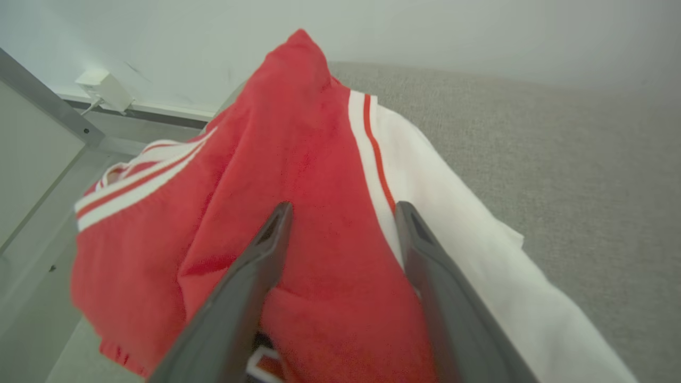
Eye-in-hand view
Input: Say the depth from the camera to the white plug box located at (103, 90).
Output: It's about 21.4 in away.
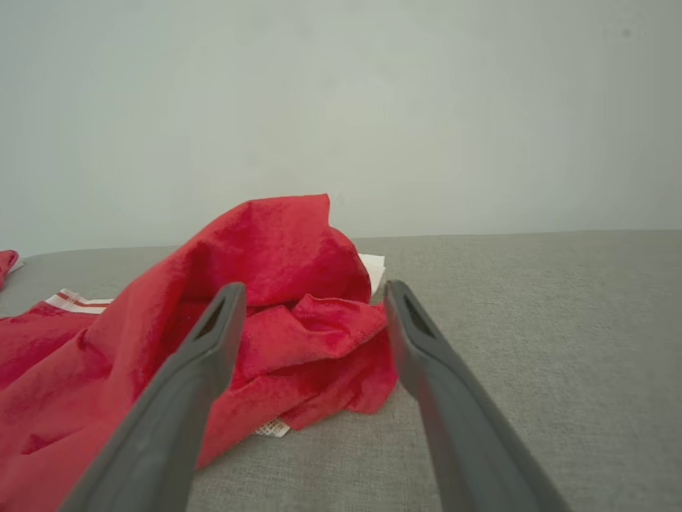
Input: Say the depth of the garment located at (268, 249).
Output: It's about 8.2 in away.
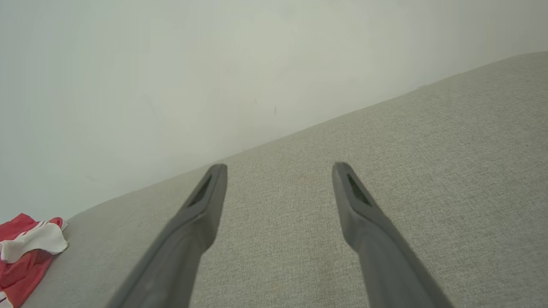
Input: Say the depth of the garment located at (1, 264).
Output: It's about 14.4 in away.
